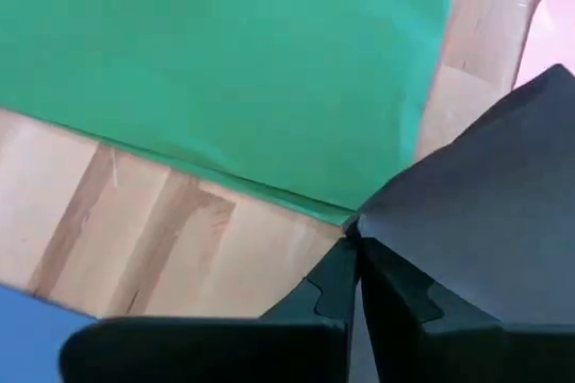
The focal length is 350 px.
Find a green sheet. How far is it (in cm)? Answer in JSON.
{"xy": [261, 92], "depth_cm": 21.2}
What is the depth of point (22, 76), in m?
0.196
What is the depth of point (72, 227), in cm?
19.1
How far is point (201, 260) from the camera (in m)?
0.197
